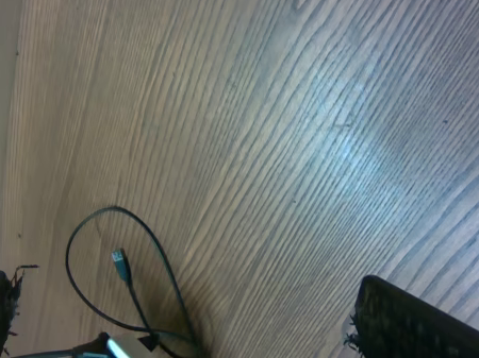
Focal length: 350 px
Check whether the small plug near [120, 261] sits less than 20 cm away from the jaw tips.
nope
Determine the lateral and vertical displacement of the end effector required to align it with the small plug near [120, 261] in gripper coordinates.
left: 9.7 cm; down: 24.2 cm
